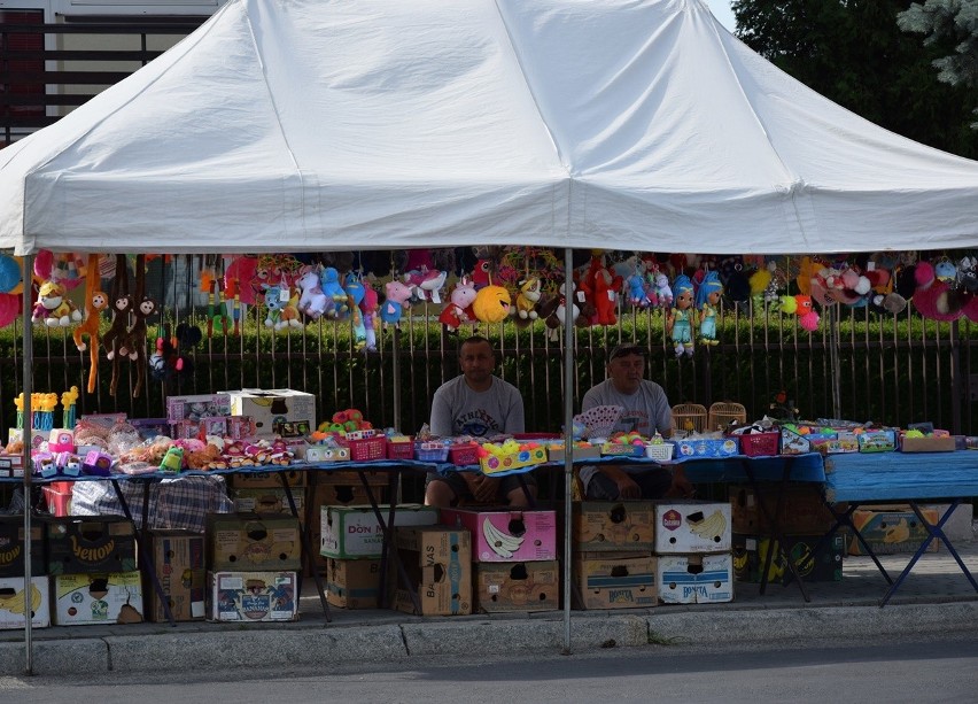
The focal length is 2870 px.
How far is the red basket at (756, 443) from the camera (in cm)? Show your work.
Edge pixels: (738, 445), (779, 442)
Actual span ~ 23.9 cm
Span in pixels = sqrt((779 - 738)**2 + (445 - 442)**2) = 41 px
Depth = focal length * actual span / span in pixels = 2870 * 23.9 / 41 = 1673.0 cm
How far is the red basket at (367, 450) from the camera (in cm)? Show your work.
Edge pixels: (350, 451), (386, 446)
Actual span ~ 19.9 cm
Span in pixels = sqrt((386 - 350)**2 + (451 - 446)**2) = 36 px
Depth = focal length * actual span / span in pixels = 2870 * 19.9 / 36 = 1586.5 cm
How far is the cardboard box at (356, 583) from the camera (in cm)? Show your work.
Edge pixels: (325, 584), (379, 584)
Actual span ~ 31.4 cm
Span in pixels = 379 - 325 = 54 px
Depth = focal length * actual span / span in pixels = 2870 * 31.4 / 54 = 1668.9 cm
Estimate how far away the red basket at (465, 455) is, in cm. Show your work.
Edge pixels: (448, 454), (478, 454)
Actual span ~ 16.3 cm
Span in pixels = 478 - 448 = 30 px
Depth = focal length * actual span / span in pixels = 2870 * 16.3 / 30 = 1559.4 cm
